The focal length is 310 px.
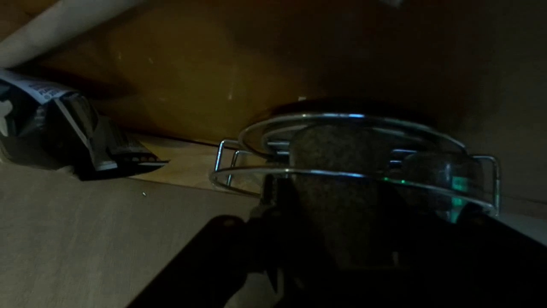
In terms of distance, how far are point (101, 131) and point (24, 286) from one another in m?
0.16

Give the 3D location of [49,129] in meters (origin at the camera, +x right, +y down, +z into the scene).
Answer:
(-0.110, -0.013, 0.153)

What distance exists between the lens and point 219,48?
0.14 m

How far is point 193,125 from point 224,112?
0.05 metres

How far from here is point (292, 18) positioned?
0.11m

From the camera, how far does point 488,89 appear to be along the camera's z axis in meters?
0.14

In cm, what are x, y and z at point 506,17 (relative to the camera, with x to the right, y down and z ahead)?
(7.1, -4.2, 9.6)

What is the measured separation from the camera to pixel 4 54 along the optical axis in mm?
157

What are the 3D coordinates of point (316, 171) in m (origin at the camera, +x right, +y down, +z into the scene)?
(0.019, 0.007, 0.144)

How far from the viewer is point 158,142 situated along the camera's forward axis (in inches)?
11.50

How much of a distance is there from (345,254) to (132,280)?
21.4 centimetres

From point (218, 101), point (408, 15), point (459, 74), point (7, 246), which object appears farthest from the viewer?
point (7, 246)

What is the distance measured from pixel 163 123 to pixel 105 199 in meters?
0.09

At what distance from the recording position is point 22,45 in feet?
0.47

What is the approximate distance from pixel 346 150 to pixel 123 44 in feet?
0.39

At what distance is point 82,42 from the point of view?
153 mm

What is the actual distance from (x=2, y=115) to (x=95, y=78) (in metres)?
0.05

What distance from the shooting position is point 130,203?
0.28m

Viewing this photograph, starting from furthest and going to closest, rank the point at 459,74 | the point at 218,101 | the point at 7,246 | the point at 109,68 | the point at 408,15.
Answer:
the point at 7,246 > the point at 218,101 > the point at 109,68 > the point at 459,74 > the point at 408,15

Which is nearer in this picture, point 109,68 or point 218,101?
point 109,68

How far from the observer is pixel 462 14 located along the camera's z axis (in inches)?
3.84

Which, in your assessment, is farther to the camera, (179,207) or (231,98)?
(179,207)

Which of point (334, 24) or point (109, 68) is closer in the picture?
point (334, 24)
